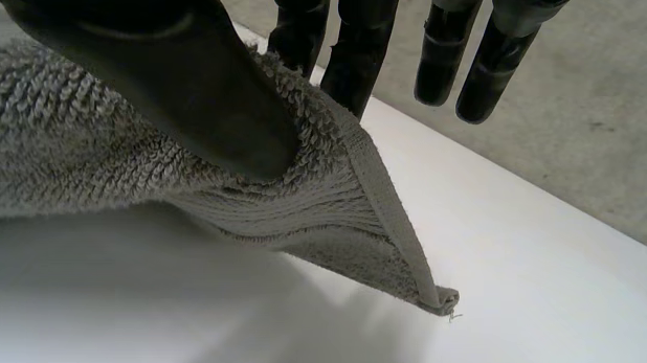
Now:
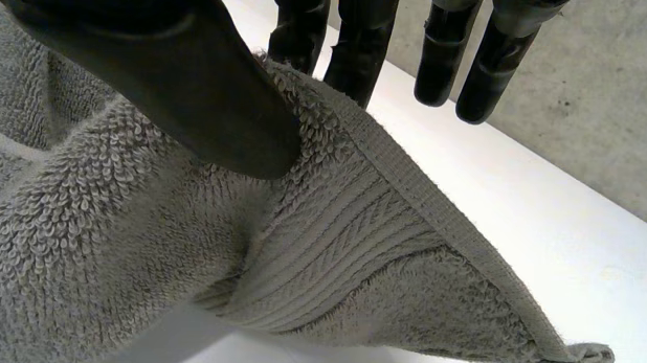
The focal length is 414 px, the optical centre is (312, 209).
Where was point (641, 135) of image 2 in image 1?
[513, 102]
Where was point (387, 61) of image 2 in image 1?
hidden
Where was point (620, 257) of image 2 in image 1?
[505, 211]
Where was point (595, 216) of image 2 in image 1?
[483, 177]
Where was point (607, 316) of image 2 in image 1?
[495, 262]
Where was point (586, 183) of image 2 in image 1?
[475, 151]
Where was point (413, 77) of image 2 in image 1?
hidden
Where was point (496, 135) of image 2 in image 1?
[392, 113]
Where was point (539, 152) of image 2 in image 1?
[432, 126]
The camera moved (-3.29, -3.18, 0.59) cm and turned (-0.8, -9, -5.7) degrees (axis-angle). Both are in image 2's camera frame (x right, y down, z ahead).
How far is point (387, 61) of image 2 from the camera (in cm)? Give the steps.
In image 1: hidden, so can't triangulate
Depth ≈ 71.7 cm
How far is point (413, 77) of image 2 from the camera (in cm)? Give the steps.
In image 1: hidden, so can't triangulate
Depth ≈ 67.5 cm
